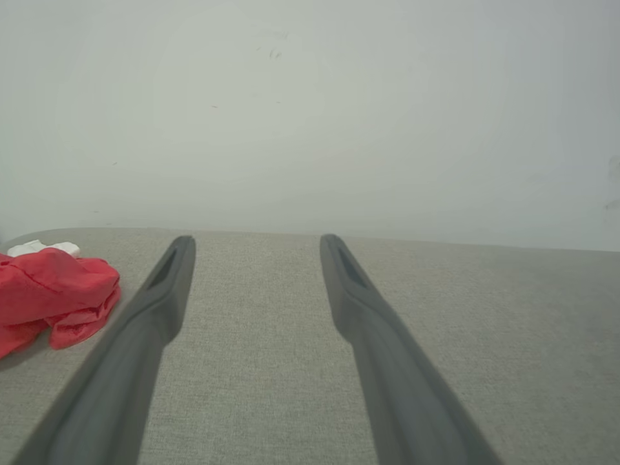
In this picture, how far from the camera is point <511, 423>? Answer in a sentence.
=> In camera coordinates, point <511, 423> has a depth of 24.4 centimetres.
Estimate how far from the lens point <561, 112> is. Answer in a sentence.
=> The distance from the camera to point <561, 112> is 63.1 centimetres.
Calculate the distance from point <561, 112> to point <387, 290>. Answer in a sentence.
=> distance from point <561, 112> to point <387, 290> is roughly 55.3 centimetres
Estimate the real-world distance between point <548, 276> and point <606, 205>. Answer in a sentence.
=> Taking depth into account, point <548, 276> and point <606, 205> are 45.8 centimetres apart.
